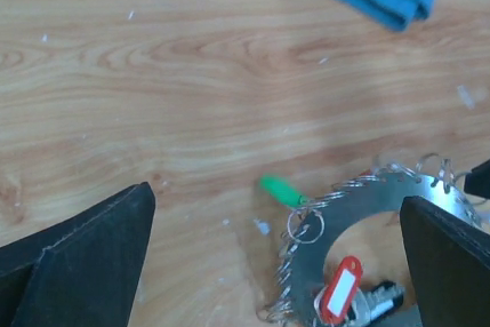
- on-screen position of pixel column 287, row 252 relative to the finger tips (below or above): below
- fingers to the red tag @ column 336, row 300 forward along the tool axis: 29 mm
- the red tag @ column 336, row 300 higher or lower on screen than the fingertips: lower
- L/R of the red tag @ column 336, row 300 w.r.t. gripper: right
